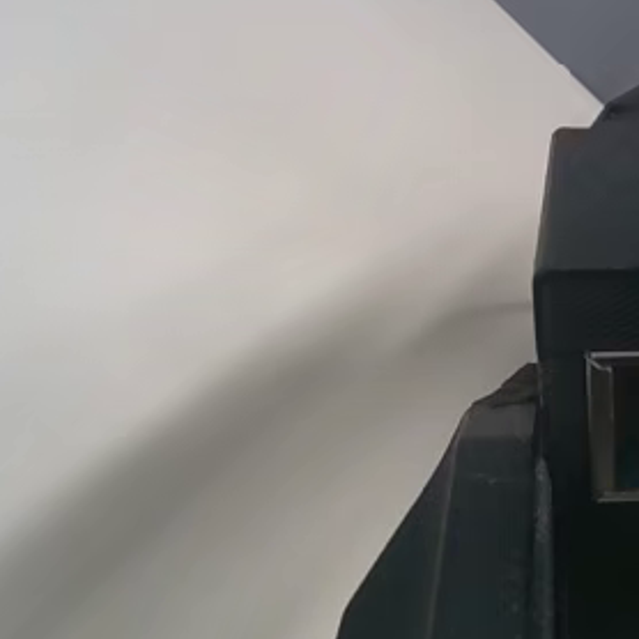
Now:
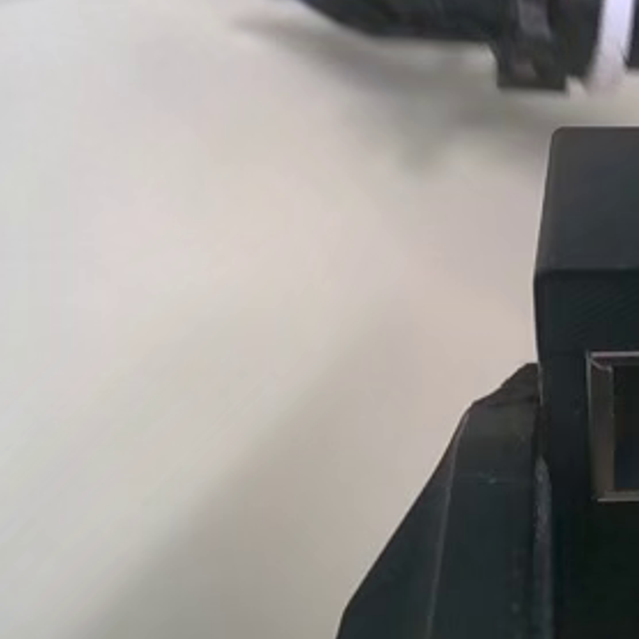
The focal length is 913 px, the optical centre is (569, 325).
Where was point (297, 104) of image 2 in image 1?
[175, 165]
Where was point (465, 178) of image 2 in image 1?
[349, 274]
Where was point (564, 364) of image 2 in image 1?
on the gripper
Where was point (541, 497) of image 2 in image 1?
on the gripper
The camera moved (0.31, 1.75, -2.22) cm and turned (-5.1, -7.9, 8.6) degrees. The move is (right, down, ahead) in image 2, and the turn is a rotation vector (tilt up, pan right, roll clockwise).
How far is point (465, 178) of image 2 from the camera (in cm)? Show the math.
Match in image 1: (349, 274)
Lens distortion: small
With the camera's turn undone = (349, 274) rotated by (5.1, 7.9, -8.6) degrees = (466, 218)
Disparity in y = 218 - 178 = 40 px
Pixels from centre = 218 - 325 = -107 px
Depth = (focal length * move down - pixels from centre * move ahead) / disparity = (913 * 1.75 - (-107) * (-2.22)) / 40 = (1597.75 - 237.54) / 40 = 1360.21 / 40 = 34.0 cm
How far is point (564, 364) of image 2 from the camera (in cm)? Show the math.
Match in image 1: it moves with the camera, so can't triangulate
Depth: about 7.6 cm
